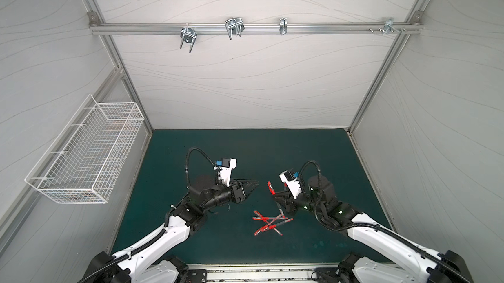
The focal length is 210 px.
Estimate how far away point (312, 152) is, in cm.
116.5
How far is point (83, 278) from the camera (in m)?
0.394
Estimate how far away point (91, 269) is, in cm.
41.8
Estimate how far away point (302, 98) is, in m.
1.078
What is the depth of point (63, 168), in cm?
62.3
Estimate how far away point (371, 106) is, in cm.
111.6
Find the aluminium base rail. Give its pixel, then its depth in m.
(228, 281), 0.763 m
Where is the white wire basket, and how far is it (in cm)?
(82, 165), 69.0 cm
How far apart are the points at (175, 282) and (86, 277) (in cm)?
31.8
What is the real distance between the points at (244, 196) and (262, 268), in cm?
31.3
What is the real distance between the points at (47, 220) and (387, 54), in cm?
138.5
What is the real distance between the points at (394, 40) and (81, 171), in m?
1.288
